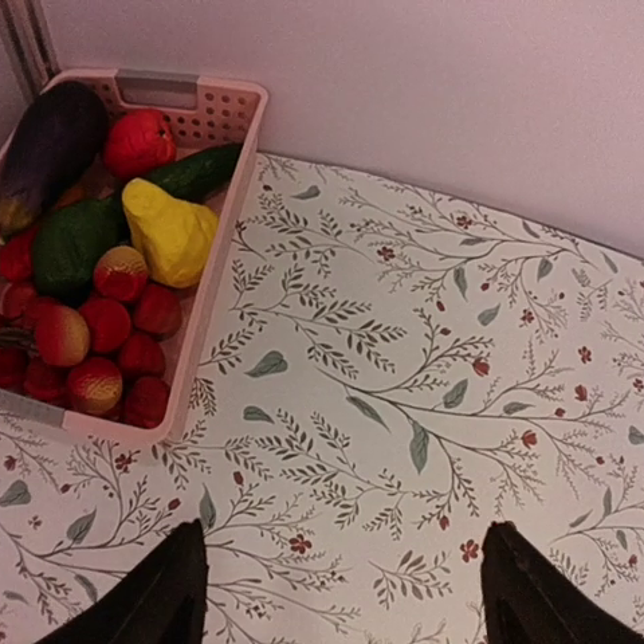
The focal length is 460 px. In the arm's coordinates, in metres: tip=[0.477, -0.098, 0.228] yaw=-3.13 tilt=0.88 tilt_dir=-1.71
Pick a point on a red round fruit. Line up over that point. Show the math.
Red round fruit: at (108, 318)
Going straight down, the gripper lands at: (288, 520)
Offset right in the image: about -0.126 m
Offset up in the image: about 0.118 m
Image right, in the arm's axes = (cos(yaw), sin(yaw)) = (cos(-3.13), sin(-3.13)) = (-1.000, -0.012)
Image up, in the arm's axes = (-sin(yaw), cos(yaw)) = (0.012, -1.000)
Move = offset right * image right + offset up * image up = -0.126 * (-1.000, -0.012) + 0.118 * (0.012, -1.000) = (0.127, -0.116) m
Goal = tip + move = (0.477, -0.098) + (0.127, -0.116) = (0.604, -0.214) m
Length of the move = sqrt(0.127^2 + (-0.116)^2) = 0.172 m
Lined up before the move (within 0.02 m)? 0.172 >= 0.02, so no
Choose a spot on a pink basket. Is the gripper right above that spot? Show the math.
Pink basket: at (208, 110)
Going straight down, the gripper lands at: (288, 520)
Offset right in the image: about -0.090 m
Offset up in the image: about 0.321 m
Image right, in the arm's axes = (cos(yaw), sin(yaw)) = (cos(-3.13), sin(-3.13)) = (-1.000, -0.012)
Image up, in the arm's axes = (-sin(yaw), cos(yaw)) = (0.012, -1.000)
Move = offset right * image right + offset up * image up = -0.090 * (-1.000, -0.012) + 0.321 * (0.012, -1.000) = (0.094, -0.320) m
Goal = tip + move = (0.477, -0.098) + (0.094, -0.320) = (0.571, -0.418) m
Length of the move = sqrt(0.094^2 + (-0.320)^2) = 0.334 m
Lined up (within 0.02 m)? 0.334 >= 0.02, so no
